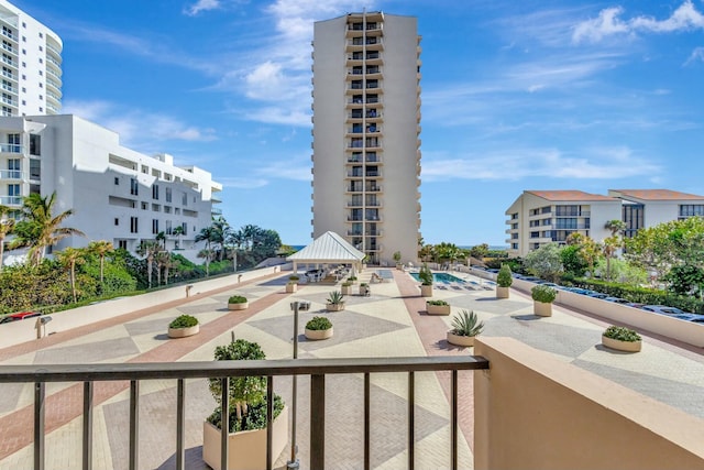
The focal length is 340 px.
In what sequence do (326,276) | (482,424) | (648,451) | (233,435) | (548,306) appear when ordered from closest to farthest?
(648,451)
(482,424)
(233,435)
(548,306)
(326,276)

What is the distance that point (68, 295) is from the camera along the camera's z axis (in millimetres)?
21844

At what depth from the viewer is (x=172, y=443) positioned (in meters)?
5.85

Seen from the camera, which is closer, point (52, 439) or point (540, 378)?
point (540, 378)

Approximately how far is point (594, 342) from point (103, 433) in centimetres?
1434

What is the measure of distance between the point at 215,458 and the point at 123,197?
127ft

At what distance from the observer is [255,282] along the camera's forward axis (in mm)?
28312

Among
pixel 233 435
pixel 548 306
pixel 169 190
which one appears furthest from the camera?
pixel 169 190

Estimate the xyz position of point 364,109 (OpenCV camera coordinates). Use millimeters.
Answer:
(1683, -16683, 45250)

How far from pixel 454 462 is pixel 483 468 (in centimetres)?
18

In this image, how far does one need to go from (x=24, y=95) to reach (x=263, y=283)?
154ft

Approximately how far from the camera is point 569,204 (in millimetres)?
55031

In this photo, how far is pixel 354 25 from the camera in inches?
1825

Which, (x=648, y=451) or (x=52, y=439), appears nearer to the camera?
(x=648, y=451)

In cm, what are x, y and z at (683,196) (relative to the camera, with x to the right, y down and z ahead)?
(5543, -643, 5684)

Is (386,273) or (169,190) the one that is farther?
(169,190)

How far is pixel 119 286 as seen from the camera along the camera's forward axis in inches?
1121

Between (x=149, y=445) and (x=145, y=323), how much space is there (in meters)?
10.4

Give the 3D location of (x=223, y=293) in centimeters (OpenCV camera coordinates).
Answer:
(-851, 387, 2258)

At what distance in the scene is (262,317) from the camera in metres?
15.7

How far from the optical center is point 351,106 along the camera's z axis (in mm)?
45625

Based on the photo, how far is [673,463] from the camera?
3.64 feet

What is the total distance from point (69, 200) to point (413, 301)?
31669mm
